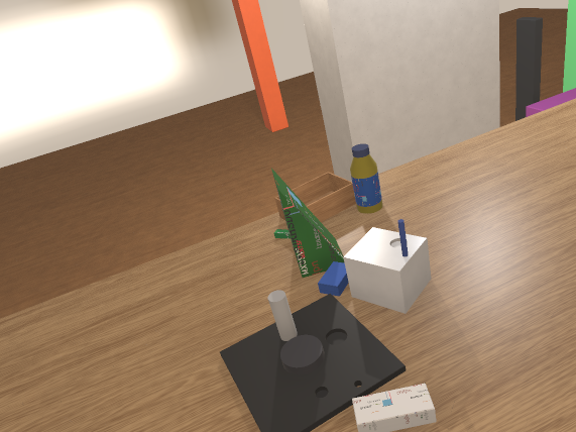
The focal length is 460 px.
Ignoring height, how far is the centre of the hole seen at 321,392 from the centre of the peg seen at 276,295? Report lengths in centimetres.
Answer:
Approximately 10.7 centimeters
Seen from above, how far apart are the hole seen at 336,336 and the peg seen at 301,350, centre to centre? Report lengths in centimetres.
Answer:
Approximately 5.0 centimeters
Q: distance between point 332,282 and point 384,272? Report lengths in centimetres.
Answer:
Approximately 10.2 centimeters
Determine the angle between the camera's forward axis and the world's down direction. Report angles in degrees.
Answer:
Approximately 62°
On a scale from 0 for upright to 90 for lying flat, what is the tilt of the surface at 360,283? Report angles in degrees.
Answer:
Approximately 0°
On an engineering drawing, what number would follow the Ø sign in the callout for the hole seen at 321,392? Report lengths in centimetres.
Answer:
Approximately 1.6 centimeters
